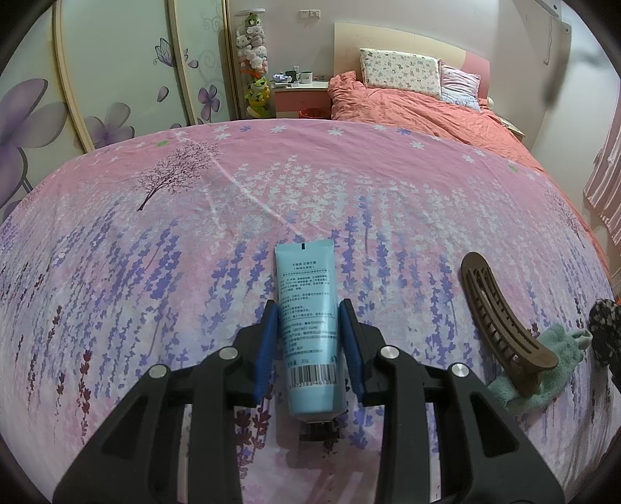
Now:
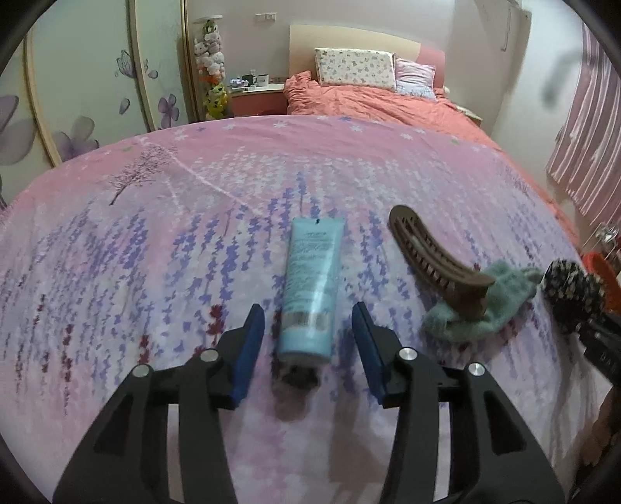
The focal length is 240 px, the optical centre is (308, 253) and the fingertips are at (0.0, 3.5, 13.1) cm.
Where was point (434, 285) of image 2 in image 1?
[497, 352]
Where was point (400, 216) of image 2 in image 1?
[472, 266]
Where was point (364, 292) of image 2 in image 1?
[430, 360]
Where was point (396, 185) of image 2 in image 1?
[464, 222]
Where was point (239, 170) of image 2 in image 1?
[292, 186]
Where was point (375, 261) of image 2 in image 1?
[444, 322]
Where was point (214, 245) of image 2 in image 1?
[263, 286]
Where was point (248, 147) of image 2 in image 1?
[301, 156]
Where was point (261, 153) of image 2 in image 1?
[316, 167]
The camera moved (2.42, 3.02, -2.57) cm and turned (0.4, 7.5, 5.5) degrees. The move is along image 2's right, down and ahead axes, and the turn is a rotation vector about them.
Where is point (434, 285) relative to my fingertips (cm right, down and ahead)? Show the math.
Match in image 1: (497, 352)
Lens distortion: too large to triangulate
Depth by eye: about 13.9 cm
Right of the camera: about 8.1 cm
Down from the camera: about 2.1 cm
Offset = (right, down, depth) - fingertips = (8.1, 2.1, 13.9) - (0.0, 3.5, 13.1) = (8.1, -1.4, 0.8) cm
Between the fingers? no
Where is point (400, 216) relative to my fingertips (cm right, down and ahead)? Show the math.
Match in image 1: (472, 266)
Lens distortion: too large to triangulate
Depth by eye: about 18.1 cm
Right of the camera: about 7.4 cm
Down from the camera: about -3.0 cm
Offset = (right, down, depth) - fingertips = (7.4, -3.0, 18.1) - (0.0, 3.5, 13.1) = (7.4, -6.5, 5.0) cm
Between the fingers? no
